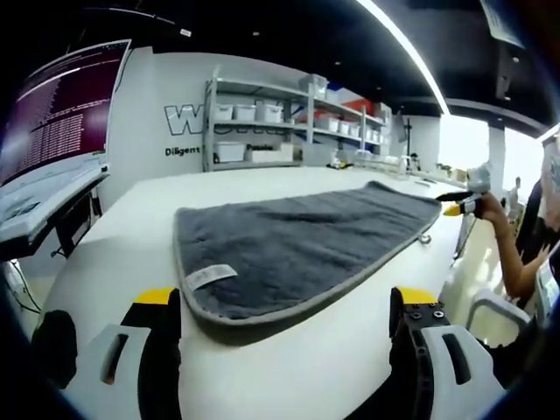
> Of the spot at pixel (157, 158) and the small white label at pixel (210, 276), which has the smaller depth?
small white label at pixel (210, 276)
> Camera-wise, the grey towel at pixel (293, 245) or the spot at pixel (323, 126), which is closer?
grey towel at pixel (293, 245)
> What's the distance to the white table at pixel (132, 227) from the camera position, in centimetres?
28.4
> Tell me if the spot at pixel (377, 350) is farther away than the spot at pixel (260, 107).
No.
